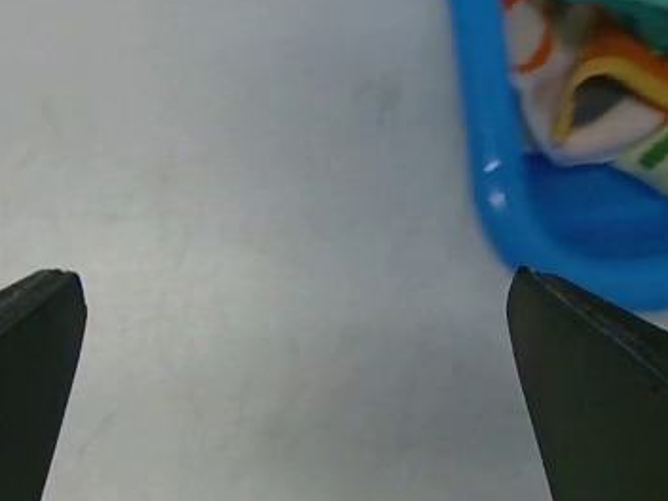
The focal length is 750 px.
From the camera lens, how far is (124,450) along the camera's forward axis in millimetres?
351

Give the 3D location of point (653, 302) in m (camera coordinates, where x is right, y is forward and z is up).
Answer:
(0.105, 0.253, -0.017)

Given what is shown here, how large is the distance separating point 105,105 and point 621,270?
251 mm

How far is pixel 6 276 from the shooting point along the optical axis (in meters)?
0.355

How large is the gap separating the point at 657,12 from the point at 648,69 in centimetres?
3.2

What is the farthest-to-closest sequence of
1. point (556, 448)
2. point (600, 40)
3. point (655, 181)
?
point (655, 181)
point (600, 40)
point (556, 448)

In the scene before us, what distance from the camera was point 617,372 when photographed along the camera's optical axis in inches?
4.10

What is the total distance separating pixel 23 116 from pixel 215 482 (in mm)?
201

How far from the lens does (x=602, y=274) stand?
0.817 feet

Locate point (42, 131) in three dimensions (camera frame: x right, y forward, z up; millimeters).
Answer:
(-145, 362, 59)

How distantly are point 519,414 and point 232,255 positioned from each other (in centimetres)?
15.5

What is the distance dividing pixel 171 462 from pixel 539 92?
23.7 cm

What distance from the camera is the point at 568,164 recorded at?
1.148ft

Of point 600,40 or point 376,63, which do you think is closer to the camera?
point 600,40

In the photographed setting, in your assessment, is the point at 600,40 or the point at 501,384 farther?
the point at 501,384

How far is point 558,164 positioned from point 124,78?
8.51 inches

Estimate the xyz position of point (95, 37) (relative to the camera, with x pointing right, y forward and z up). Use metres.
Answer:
(-0.122, 0.368, 0.109)

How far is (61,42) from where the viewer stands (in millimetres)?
366

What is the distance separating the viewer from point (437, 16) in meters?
0.379

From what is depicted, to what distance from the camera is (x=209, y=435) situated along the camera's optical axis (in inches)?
13.92

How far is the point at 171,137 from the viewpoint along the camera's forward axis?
1.198ft

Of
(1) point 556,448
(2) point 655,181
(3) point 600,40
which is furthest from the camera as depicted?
(2) point 655,181
